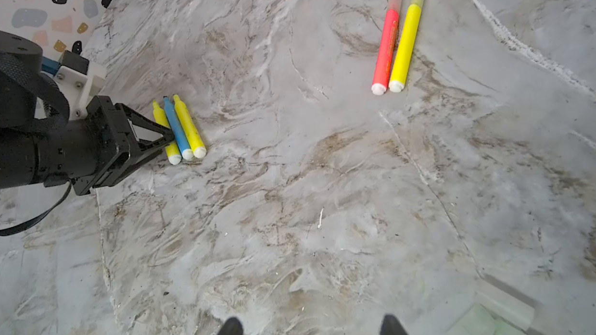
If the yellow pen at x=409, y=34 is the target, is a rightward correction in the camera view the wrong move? no
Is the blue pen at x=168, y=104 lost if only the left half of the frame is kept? no
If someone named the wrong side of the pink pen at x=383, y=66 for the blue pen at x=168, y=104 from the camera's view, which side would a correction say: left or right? left
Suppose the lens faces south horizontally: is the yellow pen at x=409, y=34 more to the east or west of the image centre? west
